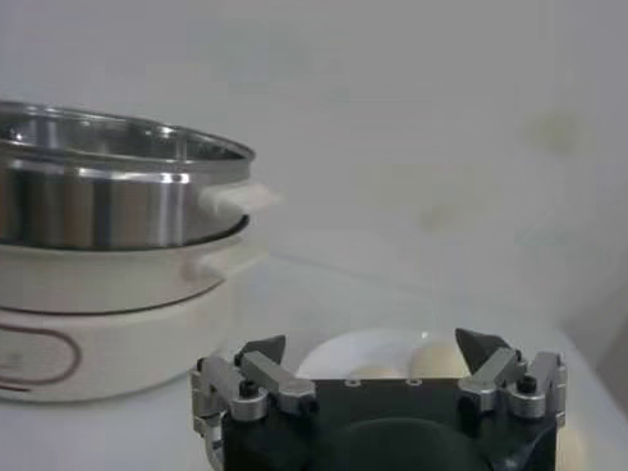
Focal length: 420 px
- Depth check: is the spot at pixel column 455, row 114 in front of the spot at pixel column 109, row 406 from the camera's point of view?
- no
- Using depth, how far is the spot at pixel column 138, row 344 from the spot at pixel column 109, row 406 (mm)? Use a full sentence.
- A string stretched from the spot at pixel column 138, row 344 to the spot at pixel column 109, row 406 would measure 69 mm.
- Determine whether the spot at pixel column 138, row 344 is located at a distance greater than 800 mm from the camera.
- no
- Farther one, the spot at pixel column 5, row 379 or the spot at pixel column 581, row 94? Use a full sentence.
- When the spot at pixel column 5, row 379 and the spot at pixel column 581, row 94 are compared by camera distance, the farther is the spot at pixel column 581, row 94.
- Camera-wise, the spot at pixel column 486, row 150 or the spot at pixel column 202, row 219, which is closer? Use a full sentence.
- Of the spot at pixel column 202, row 219 and the spot at pixel column 486, row 150, the one nearer the lens is the spot at pixel column 202, row 219.
